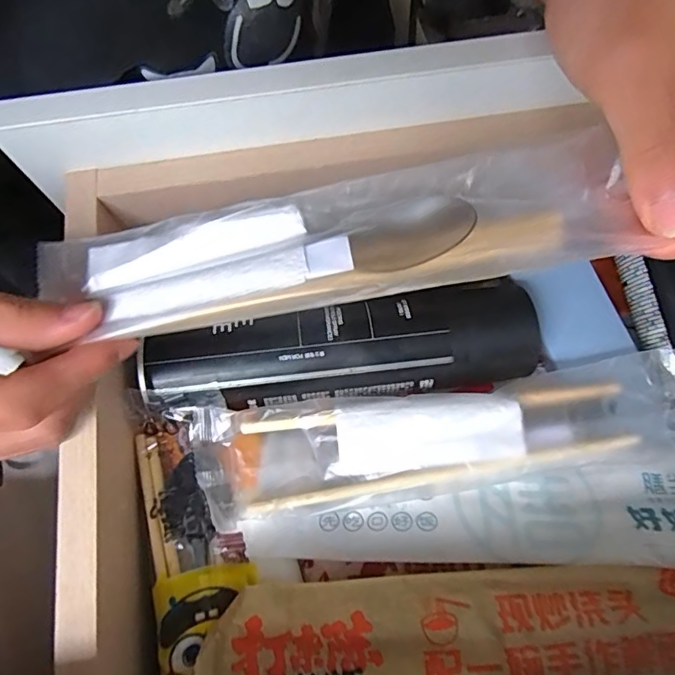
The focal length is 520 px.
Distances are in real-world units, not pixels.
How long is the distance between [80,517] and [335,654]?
11.9cm

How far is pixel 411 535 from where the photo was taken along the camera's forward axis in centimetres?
23.7

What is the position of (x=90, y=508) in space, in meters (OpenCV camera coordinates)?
(-0.099, 0.068, 0.208)

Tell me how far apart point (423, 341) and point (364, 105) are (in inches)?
4.56

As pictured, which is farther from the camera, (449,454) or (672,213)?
(449,454)

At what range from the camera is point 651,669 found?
21.9cm

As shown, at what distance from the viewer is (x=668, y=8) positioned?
0.16 m

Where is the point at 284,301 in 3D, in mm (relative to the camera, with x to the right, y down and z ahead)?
(-19, -13, 186)

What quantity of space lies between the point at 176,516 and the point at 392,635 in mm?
108

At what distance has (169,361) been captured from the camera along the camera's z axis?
9.86 inches

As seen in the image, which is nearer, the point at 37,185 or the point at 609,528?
the point at 609,528

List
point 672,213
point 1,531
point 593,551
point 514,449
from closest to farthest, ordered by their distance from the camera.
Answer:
point 672,213 < point 593,551 < point 514,449 < point 1,531

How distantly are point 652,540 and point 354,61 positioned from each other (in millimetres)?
251

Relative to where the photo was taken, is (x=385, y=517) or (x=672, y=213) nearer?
(x=672, y=213)

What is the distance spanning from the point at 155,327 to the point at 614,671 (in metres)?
0.23

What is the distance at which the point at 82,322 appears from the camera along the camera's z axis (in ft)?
0.63

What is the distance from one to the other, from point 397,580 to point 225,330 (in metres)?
0.14

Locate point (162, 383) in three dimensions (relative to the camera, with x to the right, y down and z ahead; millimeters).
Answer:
(-84, 22, 250)

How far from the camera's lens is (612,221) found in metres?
0.18

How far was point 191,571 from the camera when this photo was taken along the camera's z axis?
23.3 centimetres

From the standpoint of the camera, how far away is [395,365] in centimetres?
25.8

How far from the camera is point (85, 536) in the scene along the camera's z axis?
205mm

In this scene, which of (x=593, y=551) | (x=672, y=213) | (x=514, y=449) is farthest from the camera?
(x=514, y=449)
